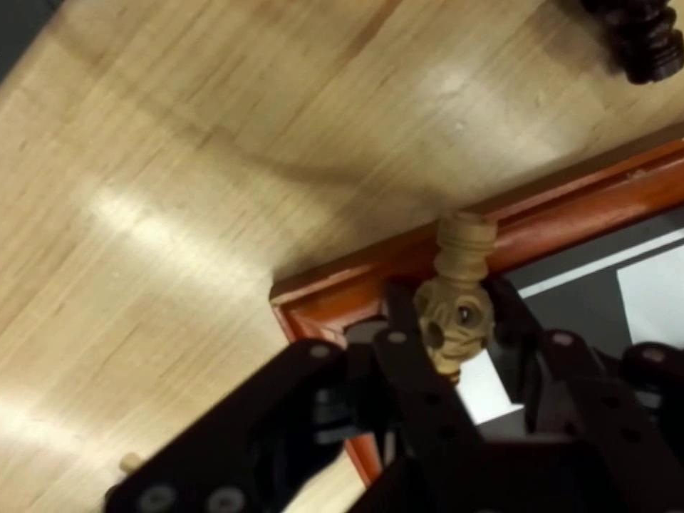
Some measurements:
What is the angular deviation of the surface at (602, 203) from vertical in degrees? 85
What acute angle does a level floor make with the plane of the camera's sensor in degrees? 22
